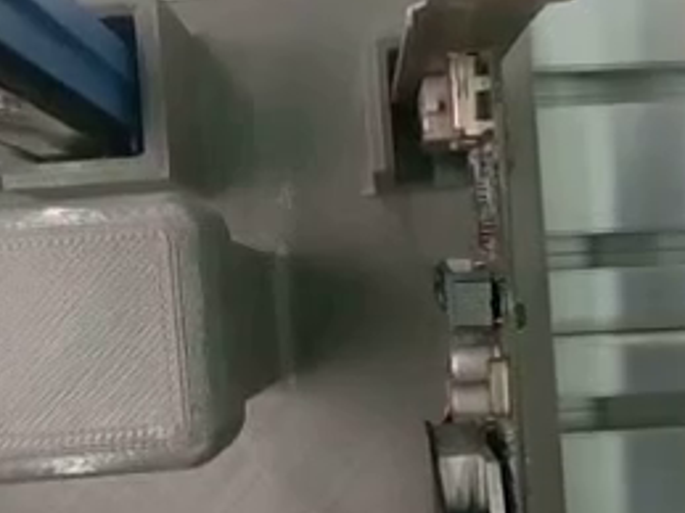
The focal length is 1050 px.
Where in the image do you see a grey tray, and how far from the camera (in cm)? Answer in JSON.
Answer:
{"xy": [326, 421], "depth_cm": 24.7}

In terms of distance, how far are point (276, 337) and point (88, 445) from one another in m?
0.141

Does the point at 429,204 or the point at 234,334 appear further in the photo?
the point at 429,204

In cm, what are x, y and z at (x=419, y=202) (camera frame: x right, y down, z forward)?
(1.9, -1.3, 24.8)

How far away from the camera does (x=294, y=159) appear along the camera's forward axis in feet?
0.819

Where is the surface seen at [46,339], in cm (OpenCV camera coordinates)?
(-2.9, 0.8, 10.7)

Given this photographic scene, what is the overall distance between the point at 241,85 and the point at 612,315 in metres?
0.104

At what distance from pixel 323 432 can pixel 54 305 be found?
0.147 meters

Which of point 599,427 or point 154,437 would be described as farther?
point 599,427

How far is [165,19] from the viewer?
217 millimetres

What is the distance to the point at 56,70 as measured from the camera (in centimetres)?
17.3

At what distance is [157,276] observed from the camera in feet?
0.349

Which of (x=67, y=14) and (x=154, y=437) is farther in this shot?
(x=67, y=14)

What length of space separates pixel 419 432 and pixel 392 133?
7.2 cm

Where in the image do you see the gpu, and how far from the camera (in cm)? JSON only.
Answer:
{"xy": [482, 474], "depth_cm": 17.0}

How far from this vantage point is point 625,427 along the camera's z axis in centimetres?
24.8

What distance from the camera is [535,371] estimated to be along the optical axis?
0.799 ft

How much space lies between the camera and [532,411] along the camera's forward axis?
0.797ft

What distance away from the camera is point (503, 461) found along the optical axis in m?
0.169
